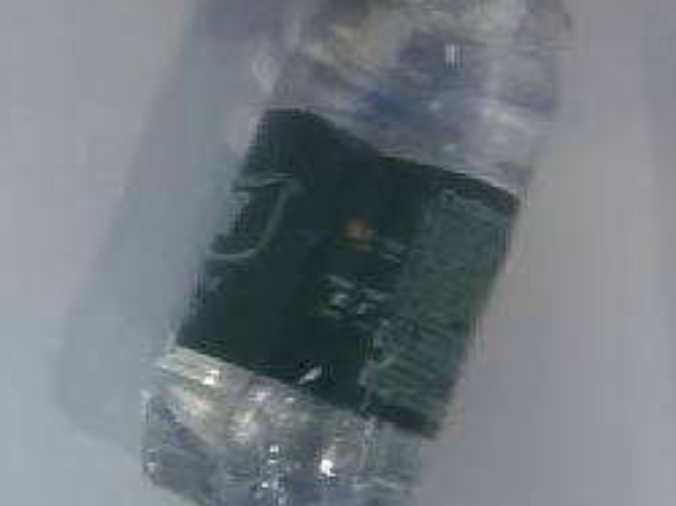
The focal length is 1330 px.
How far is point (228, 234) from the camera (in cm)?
27.8
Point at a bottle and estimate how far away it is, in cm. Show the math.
Position in the image: (309, 369)
Endpoints: (276, 79), (525, 184)
Span in the image = √((525 − 276)² + (184 − 79)²) = 270 px
Real span ≈ 5.7 cm
Distance = focal length × real span ÷ span in the image = 1330 × 5.7 ÷ 270 = 28.1 cm
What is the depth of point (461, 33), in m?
0.268
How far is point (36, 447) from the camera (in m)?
0.311
